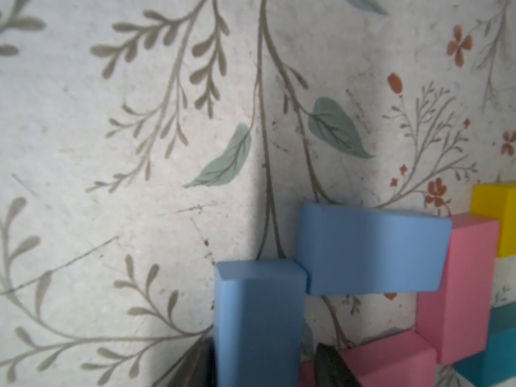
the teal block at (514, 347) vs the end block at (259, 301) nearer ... end block
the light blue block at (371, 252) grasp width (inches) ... 1.2
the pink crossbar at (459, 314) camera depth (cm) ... 11.7
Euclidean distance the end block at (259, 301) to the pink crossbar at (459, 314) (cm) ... 9.7
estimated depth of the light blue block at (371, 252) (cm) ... 9.5
